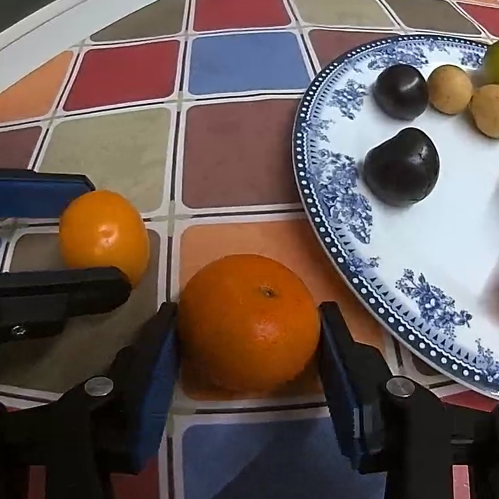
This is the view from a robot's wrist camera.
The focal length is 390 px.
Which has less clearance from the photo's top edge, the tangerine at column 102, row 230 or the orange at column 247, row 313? the tangerine
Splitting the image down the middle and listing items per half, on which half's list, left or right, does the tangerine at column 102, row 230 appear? left
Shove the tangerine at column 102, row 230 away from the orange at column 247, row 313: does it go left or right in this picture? left
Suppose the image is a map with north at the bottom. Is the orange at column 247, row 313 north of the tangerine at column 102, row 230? yes
